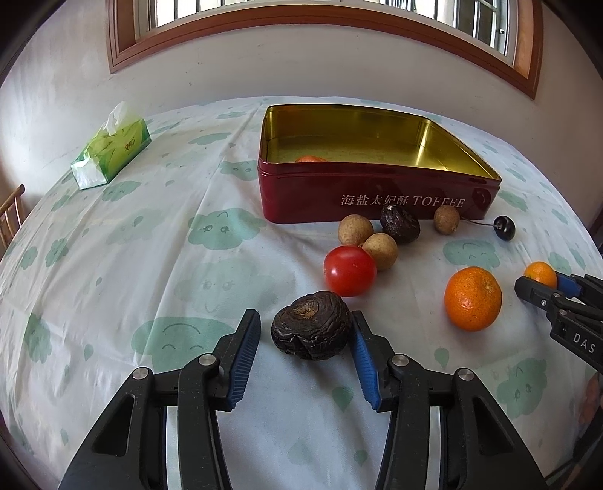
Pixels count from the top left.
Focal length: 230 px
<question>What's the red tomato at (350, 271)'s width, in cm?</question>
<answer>2.9 cm</answer>
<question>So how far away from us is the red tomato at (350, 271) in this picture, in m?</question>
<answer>0.123 m</answer>
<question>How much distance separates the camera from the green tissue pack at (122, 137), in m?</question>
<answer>0.248 m</answer>
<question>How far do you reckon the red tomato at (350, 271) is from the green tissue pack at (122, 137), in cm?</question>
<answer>39.0 cm</answer>
